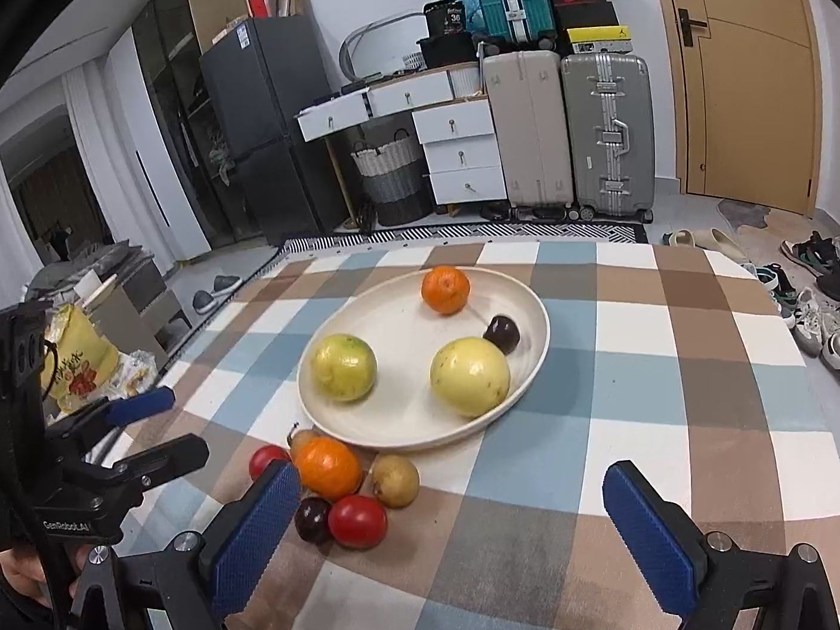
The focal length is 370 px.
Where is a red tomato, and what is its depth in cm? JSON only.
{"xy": [357, 519], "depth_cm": 17.2}
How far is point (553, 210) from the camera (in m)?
1.451
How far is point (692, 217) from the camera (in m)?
1.317
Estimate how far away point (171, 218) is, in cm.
227.7
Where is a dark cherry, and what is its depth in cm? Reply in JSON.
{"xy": [502, 334], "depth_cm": 26.5}
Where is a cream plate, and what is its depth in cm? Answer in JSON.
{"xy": [400, 414], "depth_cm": 25.3}
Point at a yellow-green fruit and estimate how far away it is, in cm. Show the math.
Position in the image: (469, 374)
Endpoints: (443, 347), (499, 403)
Apparent size = √((499 - 443)² + (403 - 347)²) = 79 px
Actual size ≈ 4.6 cm
Distance = focal length · actual size / apparent size = 370 · 4.6 / 79 = 21.5 cm
